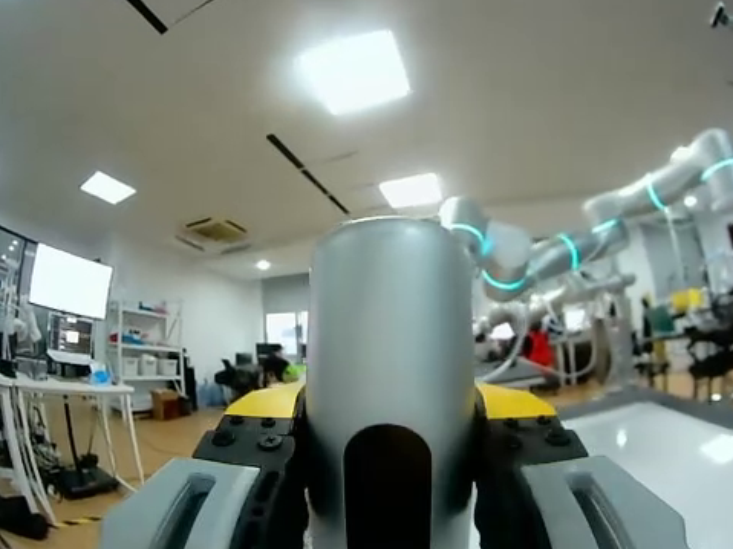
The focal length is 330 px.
- Camera distance of the spot at pixel (534,100)? Give it in metres. A rough figure will do. Format: JSON
- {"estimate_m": 2.0}
- If you stretched a string from the spot at pixel (443,416) straight to the spot at pixel (179,399), how long would it be? Give it in metres. A rough figure will do. Format: JSON
- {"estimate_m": 4.9}
- Need to know the nearer one: the spot at pixel (188,196) or the spot at pixel (443,416). Format: JSON
- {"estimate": "spot at pixel (443,416)"}
- Between the spot at pixel (169,138) and the spot at pixel (179,399), which is further from where the shot was taken? Format: JSON
- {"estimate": "spot at pixel (179,399)"}
